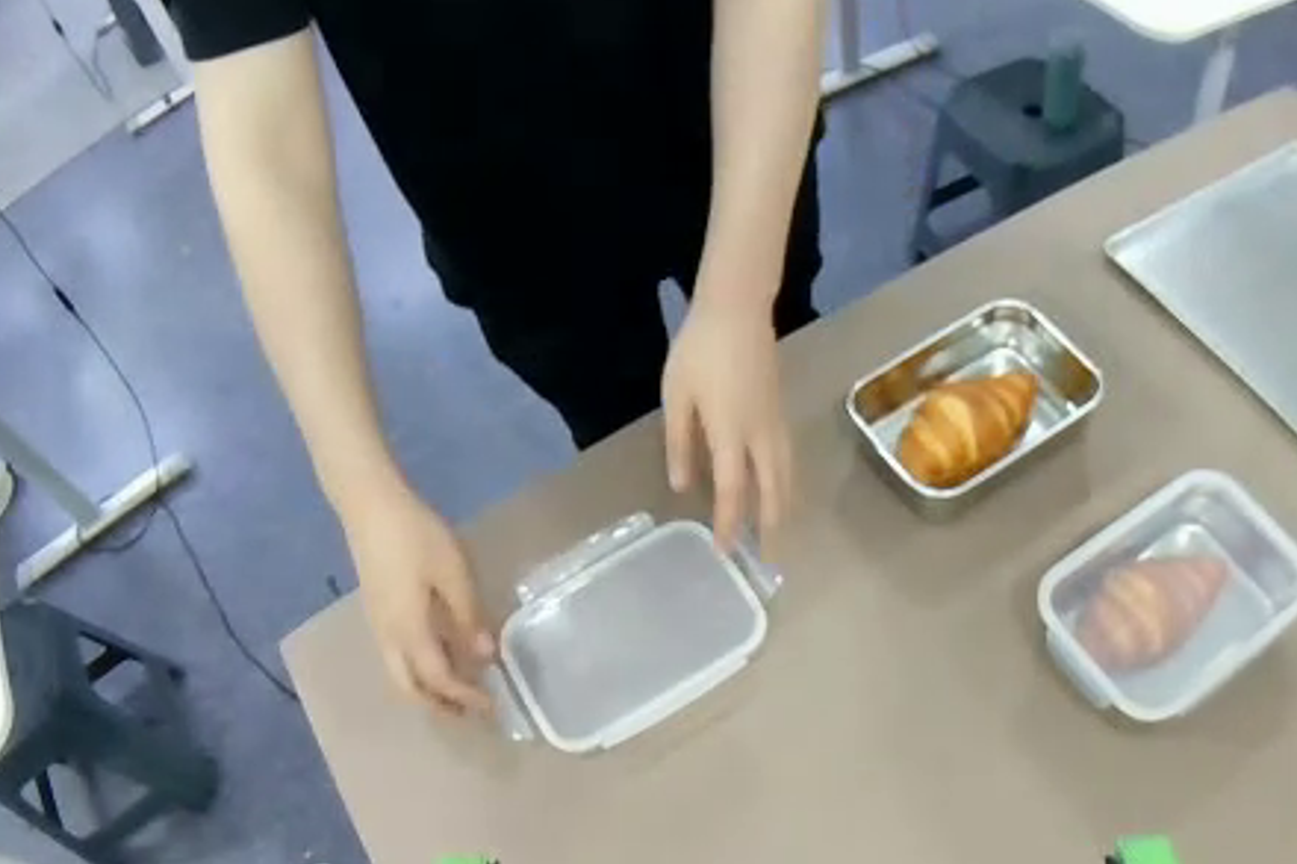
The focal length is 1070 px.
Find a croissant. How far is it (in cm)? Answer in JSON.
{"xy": [968, 423], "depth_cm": 80.4}
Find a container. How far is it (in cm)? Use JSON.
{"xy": [1198, 517], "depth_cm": 78.5}
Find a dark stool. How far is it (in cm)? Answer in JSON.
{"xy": [72, 723], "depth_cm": 138.5}
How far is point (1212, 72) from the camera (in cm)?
140.8
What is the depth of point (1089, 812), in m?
0.714
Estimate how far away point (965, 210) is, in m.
2.116
